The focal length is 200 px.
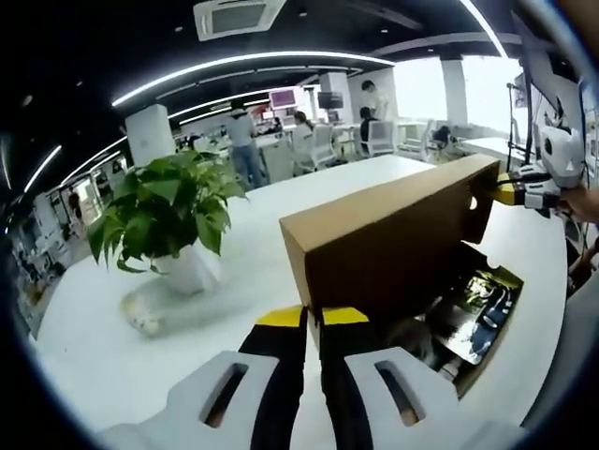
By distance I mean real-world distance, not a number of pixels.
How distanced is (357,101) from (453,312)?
269.00 inches

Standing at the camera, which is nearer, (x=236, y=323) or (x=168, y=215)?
(x=168, y=215)

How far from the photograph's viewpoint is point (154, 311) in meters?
0.325

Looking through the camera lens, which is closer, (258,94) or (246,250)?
(246,250)

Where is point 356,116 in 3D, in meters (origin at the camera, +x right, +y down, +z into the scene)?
(1.500, -3.154, 5.519)

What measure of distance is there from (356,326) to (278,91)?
368.7cm

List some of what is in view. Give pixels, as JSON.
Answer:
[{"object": "raised lid", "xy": [393, 239]}]

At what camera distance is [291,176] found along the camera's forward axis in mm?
3315

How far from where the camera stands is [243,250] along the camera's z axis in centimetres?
51.0

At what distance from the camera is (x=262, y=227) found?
23.81 inches

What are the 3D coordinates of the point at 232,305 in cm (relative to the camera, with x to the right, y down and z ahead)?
(-15.1, 17.4, 35.0)

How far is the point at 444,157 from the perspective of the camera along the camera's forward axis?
3261mm

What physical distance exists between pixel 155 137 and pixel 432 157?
6577 millimetres

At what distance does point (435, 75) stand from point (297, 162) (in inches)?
171.78

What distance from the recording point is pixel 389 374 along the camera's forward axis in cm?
4.7

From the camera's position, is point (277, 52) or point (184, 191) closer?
point (184, 191)

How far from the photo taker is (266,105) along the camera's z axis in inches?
218.54

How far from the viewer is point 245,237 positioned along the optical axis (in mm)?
565
